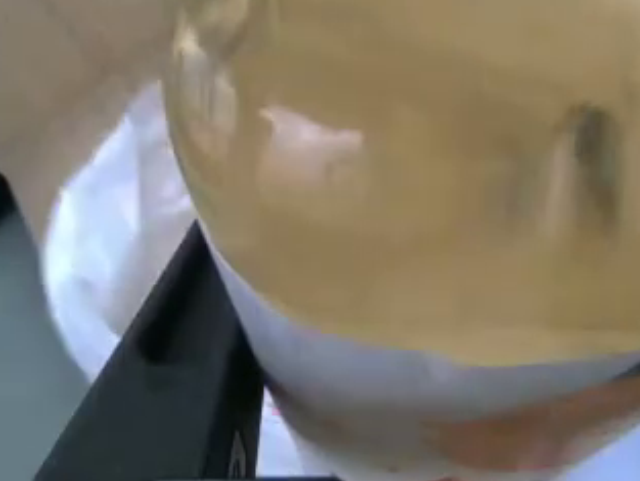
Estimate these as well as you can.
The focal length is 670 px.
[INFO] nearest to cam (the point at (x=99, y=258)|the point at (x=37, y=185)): the point at (x=99, y=258)
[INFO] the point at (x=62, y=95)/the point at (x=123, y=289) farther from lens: the point at (x=62, y=95)
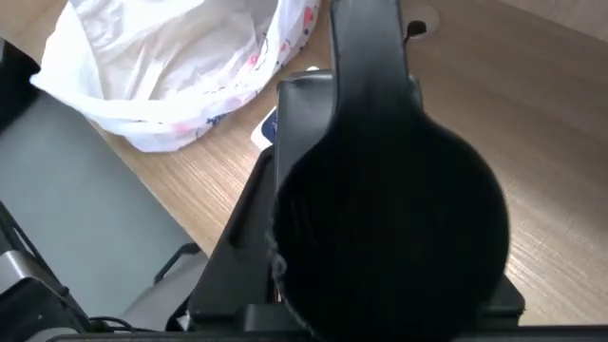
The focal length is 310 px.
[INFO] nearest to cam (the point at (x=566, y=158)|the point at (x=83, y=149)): the point at (x=566, y=158)
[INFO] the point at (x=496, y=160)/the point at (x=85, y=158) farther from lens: the point at (x=85, y=158)
